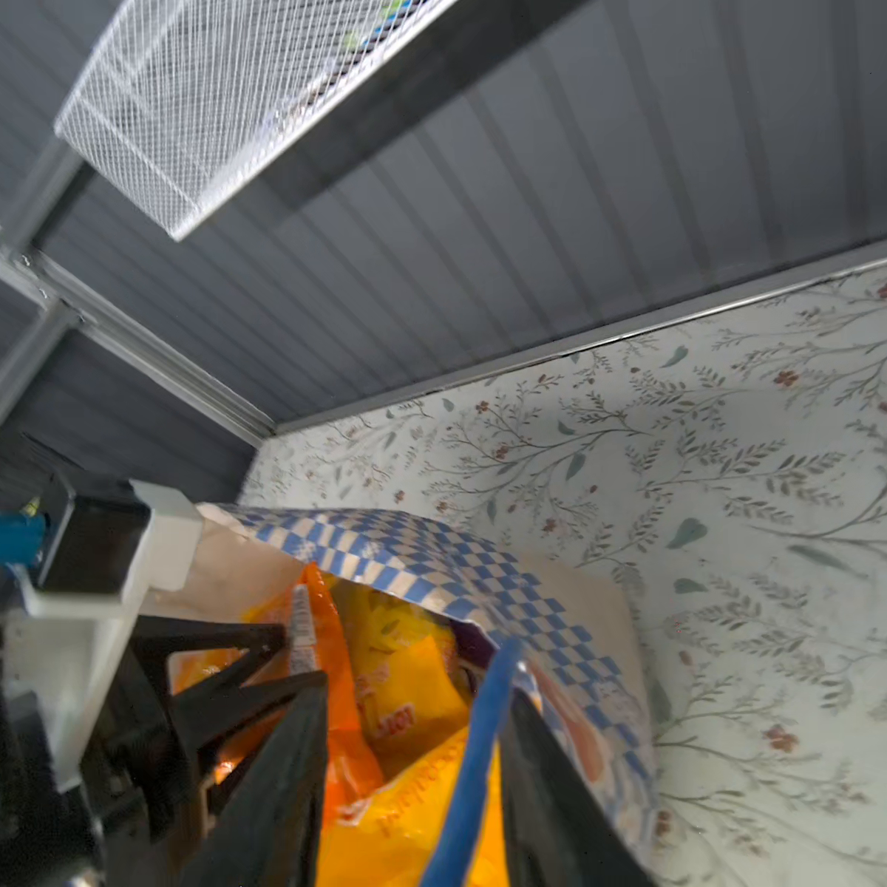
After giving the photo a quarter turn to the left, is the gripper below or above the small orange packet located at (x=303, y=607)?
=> above
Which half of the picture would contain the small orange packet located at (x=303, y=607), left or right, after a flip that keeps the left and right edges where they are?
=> left
